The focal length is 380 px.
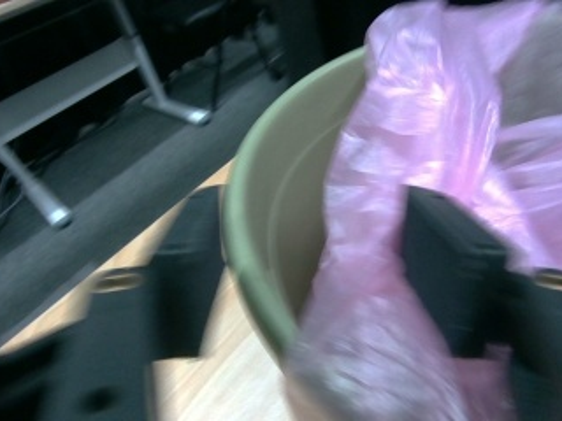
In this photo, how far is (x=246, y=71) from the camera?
2.207 meters

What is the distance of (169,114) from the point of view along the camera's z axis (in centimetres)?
200.2

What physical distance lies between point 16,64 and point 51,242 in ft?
2.459

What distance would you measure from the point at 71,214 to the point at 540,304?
67.68 inches

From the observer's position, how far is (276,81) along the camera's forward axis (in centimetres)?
205.7

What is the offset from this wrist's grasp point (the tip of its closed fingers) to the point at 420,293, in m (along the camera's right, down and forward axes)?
(0.024, 0.013, -0.019)

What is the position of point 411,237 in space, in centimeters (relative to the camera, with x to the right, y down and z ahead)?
(3.4, 0.7, 9.7)

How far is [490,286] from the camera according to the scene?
0.074 m

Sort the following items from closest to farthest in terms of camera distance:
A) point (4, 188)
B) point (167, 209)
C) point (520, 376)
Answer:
point (520, 376), point (167, 209), point (4, 188)

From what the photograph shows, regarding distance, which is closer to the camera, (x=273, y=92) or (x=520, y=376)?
(x=520, y=376)

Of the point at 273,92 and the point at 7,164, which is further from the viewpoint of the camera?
the point at 273,92

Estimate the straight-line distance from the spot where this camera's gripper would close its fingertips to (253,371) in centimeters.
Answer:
21.7

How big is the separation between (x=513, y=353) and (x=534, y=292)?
1.2 centimetres

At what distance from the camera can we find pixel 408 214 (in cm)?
9.9

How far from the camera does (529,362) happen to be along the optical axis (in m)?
0.064

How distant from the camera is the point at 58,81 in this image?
5.431 feet

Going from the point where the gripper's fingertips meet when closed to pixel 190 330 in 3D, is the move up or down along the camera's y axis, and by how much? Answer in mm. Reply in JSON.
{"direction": "down", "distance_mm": 18}

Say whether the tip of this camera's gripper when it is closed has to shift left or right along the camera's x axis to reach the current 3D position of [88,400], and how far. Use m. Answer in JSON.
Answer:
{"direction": "left", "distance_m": 0.034}

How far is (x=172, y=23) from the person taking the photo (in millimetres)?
1734

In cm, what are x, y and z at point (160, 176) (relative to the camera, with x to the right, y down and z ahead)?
(-51.3, -14.6, 162.9)

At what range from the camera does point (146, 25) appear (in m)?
1.865

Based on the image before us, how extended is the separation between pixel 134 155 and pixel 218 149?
16.50 inches

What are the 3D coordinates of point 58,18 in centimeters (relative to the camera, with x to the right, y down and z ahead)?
(-91.9, -79.6, 157.0)

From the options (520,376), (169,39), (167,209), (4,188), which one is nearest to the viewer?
(520,376)

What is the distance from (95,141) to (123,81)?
35.8 centimetres

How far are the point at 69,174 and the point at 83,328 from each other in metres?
1.968

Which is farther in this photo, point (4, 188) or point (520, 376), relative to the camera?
point (4, 188)
